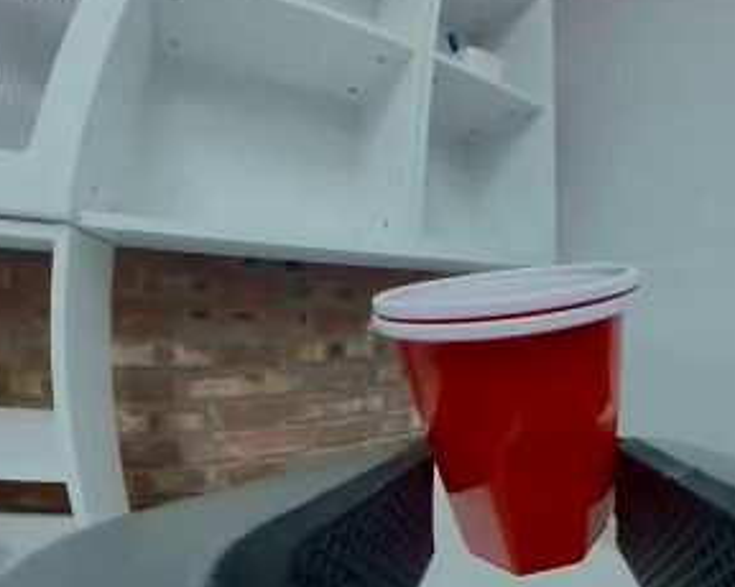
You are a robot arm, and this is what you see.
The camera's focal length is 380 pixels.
**Question:** Estimate the camera's range to the spot at pixel (x=401, y=6). (Unit: inches) Digits only.
**Answer:** 24.6

**Question:** As seen in the photo, which lies farther from the camera: the spot at pixel (x=514, y=335) or the spot at pixel (x=192, y=95)?
**Answer:** spot at pixel (x=192, y=95)

**Question:** Guess how far the cup at (x=519, y=409) is from the lens. (Unit: inches) Digits only.
**Answer:** 3.2

